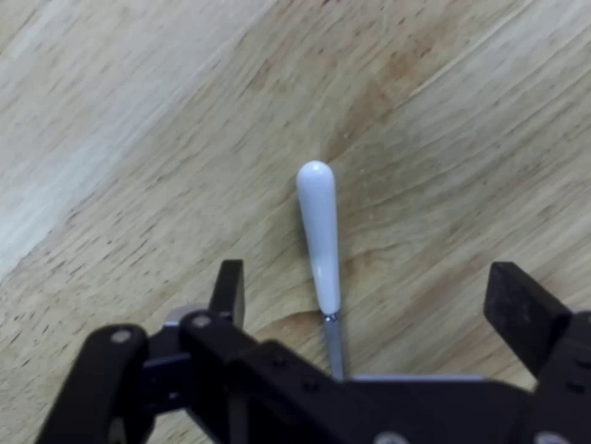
**distance camera the grainy wooden table near (146, 204)**
169 mm or so.

**distance camera the spot at pixel (431, 120)**
160 mm or so.

**distance camera the spot at pixel (264, 374)**
88 mm or so.

**distance camera the spot at pixel (96, 36)**
148 mm or so.

**distance camera the spot at pixel (122, 237)**
174 mm or so.

**distance camera the spot at pixel (476, 367)**
199 mm or so.

